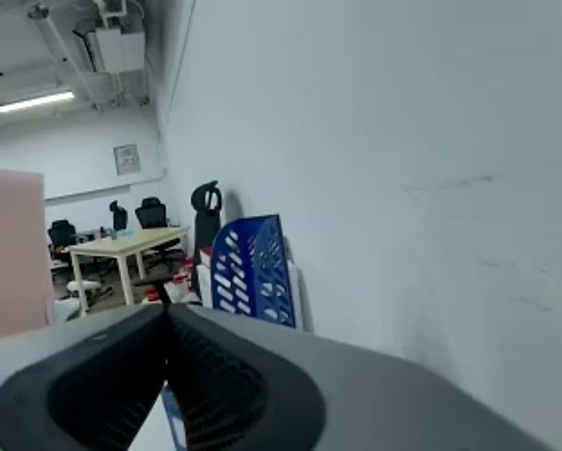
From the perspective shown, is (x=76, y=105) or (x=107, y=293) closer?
(x=107, y=293)

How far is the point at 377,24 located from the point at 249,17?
571mm

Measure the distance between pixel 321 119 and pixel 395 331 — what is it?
51.0cm

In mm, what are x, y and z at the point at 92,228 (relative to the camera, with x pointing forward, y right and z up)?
(4523, -3635, -192)

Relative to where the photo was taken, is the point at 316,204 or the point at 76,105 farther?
the point at 76,105

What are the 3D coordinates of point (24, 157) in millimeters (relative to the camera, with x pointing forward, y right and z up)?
(3483, -4789, 1144)

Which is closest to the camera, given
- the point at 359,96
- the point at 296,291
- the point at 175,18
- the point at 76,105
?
the point at 359,96

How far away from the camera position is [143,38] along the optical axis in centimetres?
226.6

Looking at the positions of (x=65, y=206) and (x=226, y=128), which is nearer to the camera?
(x=226, y=128)

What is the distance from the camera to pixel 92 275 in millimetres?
4084

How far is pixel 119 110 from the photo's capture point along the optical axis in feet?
14.21

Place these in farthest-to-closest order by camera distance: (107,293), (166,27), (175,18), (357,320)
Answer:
(107,293) > (166,27) > (175,18) > (357,320)

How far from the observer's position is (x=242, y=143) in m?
1.19

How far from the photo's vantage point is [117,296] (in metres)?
3.03

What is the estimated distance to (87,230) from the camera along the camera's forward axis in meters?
4.48

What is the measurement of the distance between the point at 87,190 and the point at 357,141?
5.32 metres

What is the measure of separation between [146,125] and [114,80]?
1220mm

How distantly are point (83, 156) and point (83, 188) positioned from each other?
664 mm

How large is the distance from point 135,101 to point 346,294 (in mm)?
5343

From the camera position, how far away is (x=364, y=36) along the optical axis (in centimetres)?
48.0

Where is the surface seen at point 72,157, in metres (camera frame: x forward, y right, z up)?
(4.010, -3.890, 1.207)

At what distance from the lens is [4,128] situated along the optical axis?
3126 millimetres

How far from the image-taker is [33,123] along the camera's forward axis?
3447 mm
